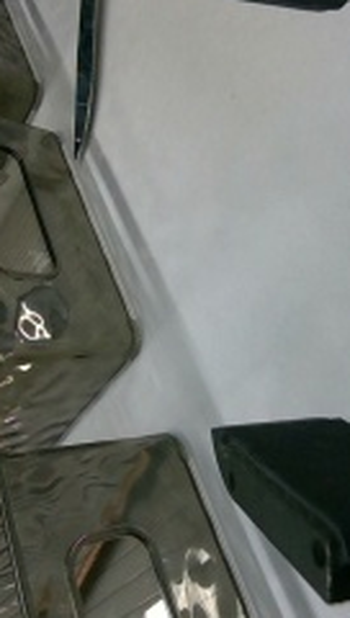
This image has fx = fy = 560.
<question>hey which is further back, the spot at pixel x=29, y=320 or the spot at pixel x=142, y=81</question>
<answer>The spot at pixel x=142, y=81</answer>
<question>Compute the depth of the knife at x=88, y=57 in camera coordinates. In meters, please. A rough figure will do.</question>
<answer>0.29 m</answer>
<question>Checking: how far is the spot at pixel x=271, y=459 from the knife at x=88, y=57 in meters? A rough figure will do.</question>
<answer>0.26 m</answer>
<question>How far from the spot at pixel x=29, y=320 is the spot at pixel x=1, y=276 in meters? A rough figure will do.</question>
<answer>0.02 m</answer>
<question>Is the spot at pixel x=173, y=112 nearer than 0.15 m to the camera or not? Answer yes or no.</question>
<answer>No</answer>
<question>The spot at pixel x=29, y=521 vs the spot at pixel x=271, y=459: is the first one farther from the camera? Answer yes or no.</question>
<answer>Yes</answer>
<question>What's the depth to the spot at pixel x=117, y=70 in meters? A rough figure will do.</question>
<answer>0.27 m</answer>
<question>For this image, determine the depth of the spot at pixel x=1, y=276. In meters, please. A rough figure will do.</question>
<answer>0.22 m</answer>
